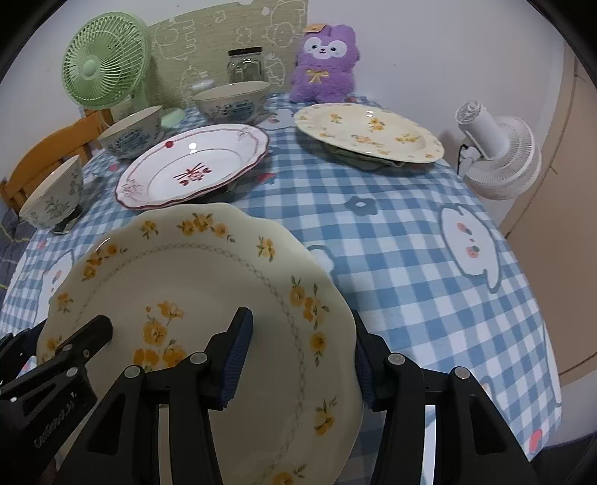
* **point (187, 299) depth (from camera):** 0.135 meters
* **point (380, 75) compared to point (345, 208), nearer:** point (345, 208)
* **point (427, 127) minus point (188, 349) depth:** 0.427 meters
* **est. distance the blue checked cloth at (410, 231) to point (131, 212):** 0.281 meters
